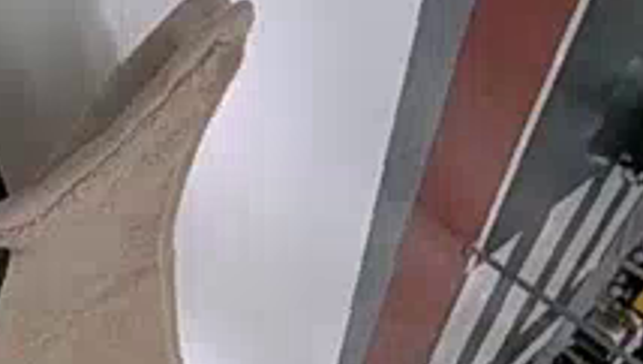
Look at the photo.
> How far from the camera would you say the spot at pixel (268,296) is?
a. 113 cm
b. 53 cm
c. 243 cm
b
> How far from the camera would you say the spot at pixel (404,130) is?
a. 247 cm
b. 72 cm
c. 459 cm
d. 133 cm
a
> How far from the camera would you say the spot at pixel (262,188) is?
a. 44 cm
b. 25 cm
a
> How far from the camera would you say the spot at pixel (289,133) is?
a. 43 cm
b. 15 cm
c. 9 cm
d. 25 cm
a
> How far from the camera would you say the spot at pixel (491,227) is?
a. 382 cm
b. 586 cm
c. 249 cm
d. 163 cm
a
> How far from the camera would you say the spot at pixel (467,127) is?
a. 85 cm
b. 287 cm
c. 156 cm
b
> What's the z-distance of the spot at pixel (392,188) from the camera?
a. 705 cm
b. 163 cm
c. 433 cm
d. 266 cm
d
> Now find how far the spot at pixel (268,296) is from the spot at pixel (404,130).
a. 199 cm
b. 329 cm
a
